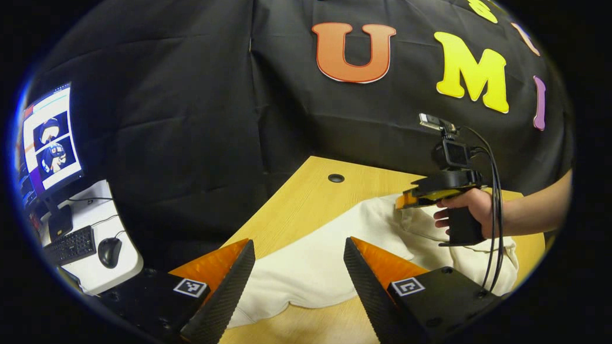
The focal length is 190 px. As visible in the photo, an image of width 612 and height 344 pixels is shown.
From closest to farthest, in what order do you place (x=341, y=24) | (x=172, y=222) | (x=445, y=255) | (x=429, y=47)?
(x=445, y=255) → (x=429, y=47) → (x=341, y=24) → (x=172, y=222)

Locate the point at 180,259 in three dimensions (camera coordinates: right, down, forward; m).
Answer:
(-0.659, 0.538, 0.728)

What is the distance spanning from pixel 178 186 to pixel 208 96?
16.17 inches

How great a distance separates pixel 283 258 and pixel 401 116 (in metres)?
0.611

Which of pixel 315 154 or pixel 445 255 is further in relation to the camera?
pixel 315 154

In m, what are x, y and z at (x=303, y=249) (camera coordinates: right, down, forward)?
(-0.004, 0.163, 0.317)

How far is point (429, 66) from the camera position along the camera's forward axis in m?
0.441

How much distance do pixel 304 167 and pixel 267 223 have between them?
0.997 feet

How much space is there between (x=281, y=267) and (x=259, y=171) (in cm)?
60.5

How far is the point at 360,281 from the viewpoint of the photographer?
10.0 cm

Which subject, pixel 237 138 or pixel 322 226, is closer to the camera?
pixel 322 226

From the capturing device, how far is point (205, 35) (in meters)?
0.438

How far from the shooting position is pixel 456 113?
1.549 ft

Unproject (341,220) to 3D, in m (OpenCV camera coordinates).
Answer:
(0.077, 0.119, 0.392)

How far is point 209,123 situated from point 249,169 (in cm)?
28.9

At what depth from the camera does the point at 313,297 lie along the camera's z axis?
22.7 cm

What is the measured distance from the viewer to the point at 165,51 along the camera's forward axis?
377 mm

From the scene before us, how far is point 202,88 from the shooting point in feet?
1.776

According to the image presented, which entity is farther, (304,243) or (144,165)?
(144,165)

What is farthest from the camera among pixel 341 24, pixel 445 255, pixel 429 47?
pixel 341 24

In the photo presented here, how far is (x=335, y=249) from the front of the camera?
31.8 centimetres

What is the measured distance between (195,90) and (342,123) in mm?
567

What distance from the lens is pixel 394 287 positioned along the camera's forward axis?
0.217 ft
